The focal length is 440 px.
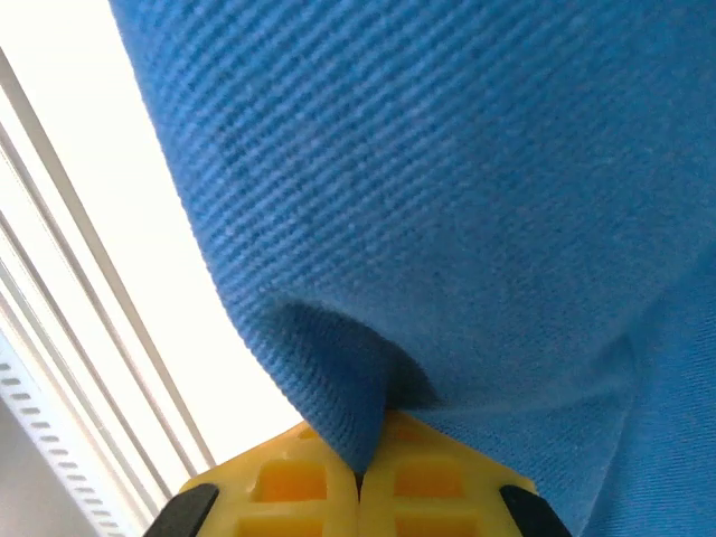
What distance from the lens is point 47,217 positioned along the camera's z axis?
0.650ft

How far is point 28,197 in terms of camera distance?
0.642 feet

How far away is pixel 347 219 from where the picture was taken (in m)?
0.055

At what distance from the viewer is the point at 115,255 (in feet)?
0.645

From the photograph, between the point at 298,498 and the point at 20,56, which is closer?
the point at 298,498

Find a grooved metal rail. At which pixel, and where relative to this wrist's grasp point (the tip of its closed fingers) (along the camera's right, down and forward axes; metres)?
(78, 359), offset (-0.152, 0.011, 0.143)

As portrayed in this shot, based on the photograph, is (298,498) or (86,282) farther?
(86,282)

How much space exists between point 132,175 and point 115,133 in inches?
0.65

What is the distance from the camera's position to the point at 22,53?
0.166m

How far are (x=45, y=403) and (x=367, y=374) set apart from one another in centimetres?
27.6

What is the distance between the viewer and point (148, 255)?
19.1 centimetres

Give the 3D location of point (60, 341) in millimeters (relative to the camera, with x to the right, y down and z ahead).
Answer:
(-159, 37, 233)

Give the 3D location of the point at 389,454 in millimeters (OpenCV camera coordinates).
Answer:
(5, 30, 73)

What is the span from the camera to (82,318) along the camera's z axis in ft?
0.724

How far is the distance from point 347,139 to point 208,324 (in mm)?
166

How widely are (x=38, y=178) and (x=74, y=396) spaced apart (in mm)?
130

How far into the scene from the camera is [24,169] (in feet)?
0.622

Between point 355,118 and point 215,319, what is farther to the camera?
point 215,319
